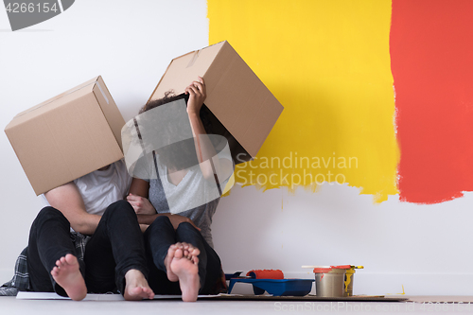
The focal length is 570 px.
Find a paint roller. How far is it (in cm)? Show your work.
Position in the image: (266, 273)
Opposite edges: (246, 273), (283, 274)
Size in the image = √((283 - 246)² + (274 - 273)²) = 37 px
Physical size ≈ 17.1 cm
Depth = focal length × physical size / size in the image = 570 × 17.1 / 37 = 263.4 cm
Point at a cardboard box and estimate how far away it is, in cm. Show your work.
Position in the image: (227, 96)
Opposite edges: (183, 55), (267, 135)
Size in the image = √((267 - 183)² + (135 - 55)²) = 116 px
Physical size ≈ 48.7 cm
Depth = focal length × physical size / size in the image = 570 × 48.7 / 116 = 239.3 cm
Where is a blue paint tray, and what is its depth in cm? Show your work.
Position in the image: (276, 286)
Opposite edges: (230, 284), (311, 288)
Size in the image = √((311 - 230)² + (288 - 284)²) = 81 px
Physical size ≈ 35.2 cm
Depth = focal length × physical size / size in the image = 570 × 35.2 / 81 = 247.7 cm
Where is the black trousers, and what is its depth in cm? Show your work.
Position in the image: (98, 250)
Opposite edges: (27, 254), (143, 245)
Size in the image = √((143 - 27)² + (254 - 245)²) = 116 px
Physical size ≈ 41.9 cm
Depth = focal length × physical size / size in the image = 570 × 41.9 / 116 = 205.9 cm
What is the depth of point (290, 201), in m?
2.839
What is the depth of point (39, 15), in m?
2.844
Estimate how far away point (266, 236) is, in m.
2.813
